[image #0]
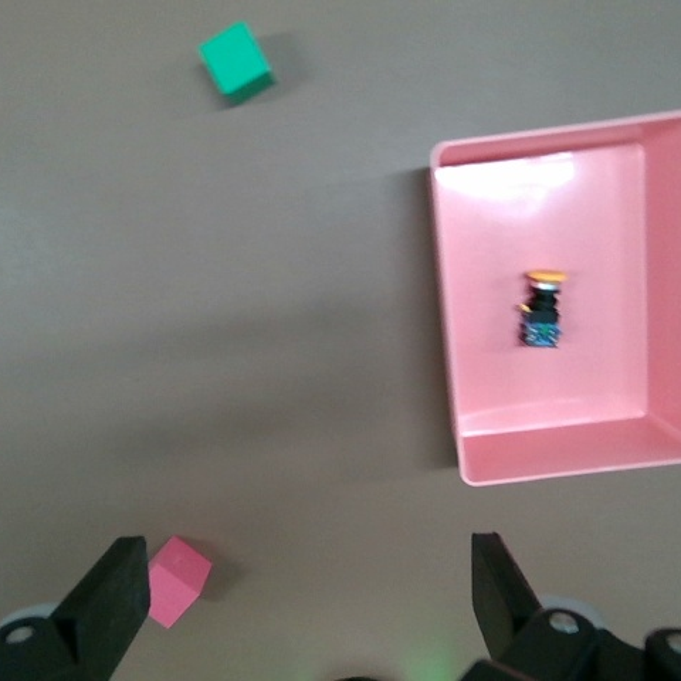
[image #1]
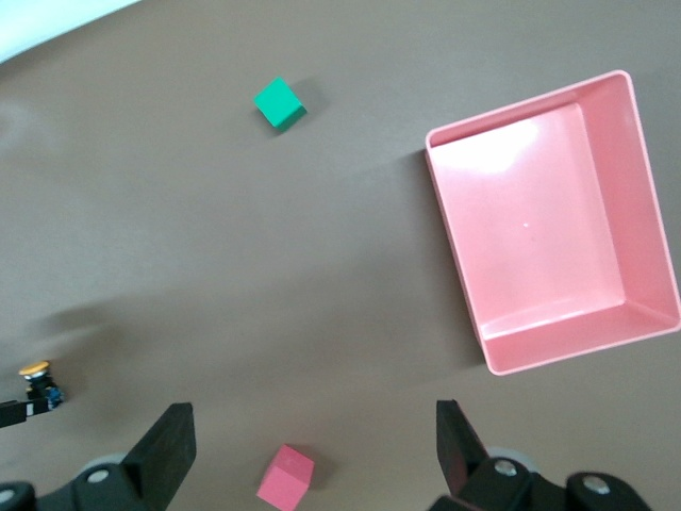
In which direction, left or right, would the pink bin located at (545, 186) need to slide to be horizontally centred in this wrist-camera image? Left.
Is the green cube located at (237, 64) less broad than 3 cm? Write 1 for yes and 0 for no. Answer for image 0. 0
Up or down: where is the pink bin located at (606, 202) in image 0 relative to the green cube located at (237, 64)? Down.
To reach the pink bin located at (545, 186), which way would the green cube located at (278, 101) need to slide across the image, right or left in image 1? Right.
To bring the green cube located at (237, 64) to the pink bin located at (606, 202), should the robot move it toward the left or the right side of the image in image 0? Right.
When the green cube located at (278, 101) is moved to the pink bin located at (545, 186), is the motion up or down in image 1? Down.
